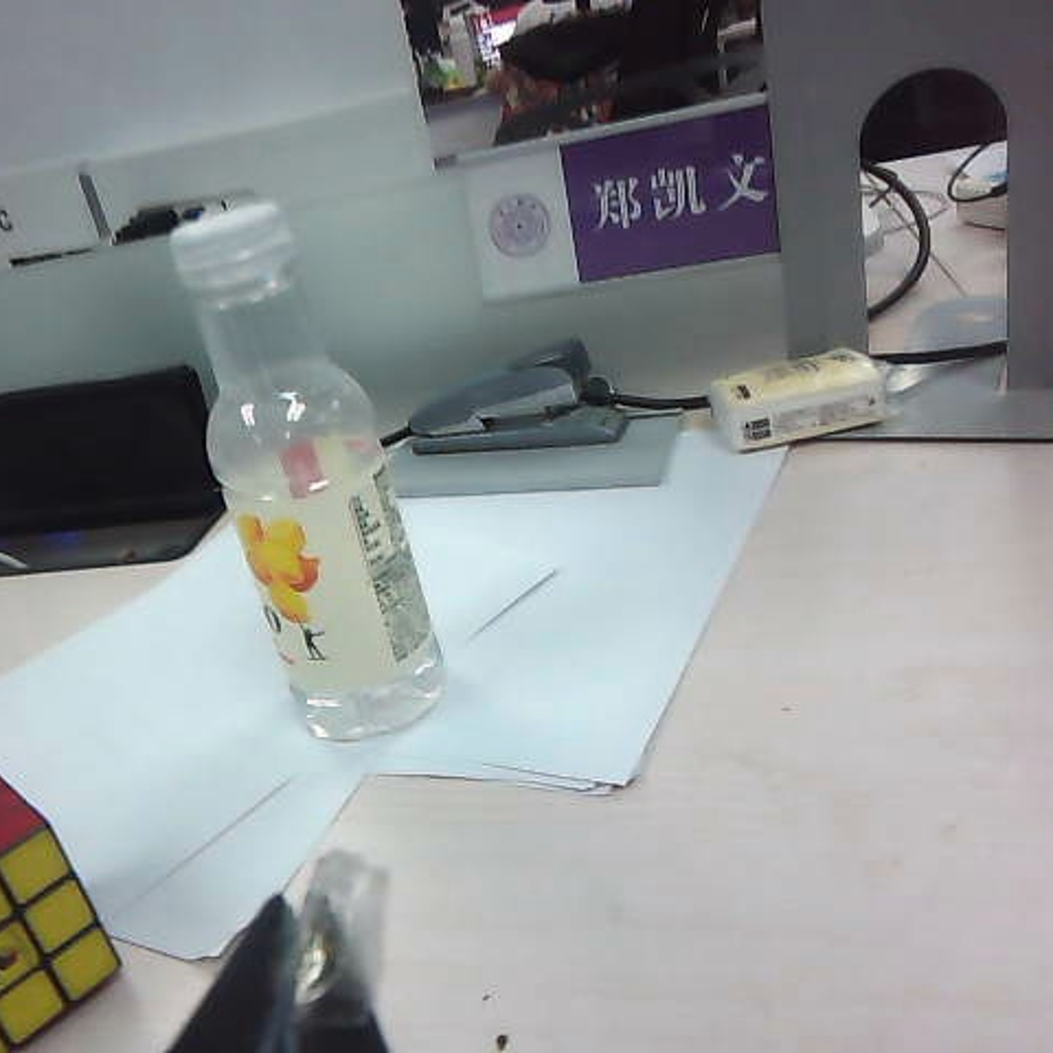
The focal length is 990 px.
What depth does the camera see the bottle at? Somewhere near 35 cm.
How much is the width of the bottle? Around 6 cm, I'd say.
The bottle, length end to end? I'd guess 20 cm.
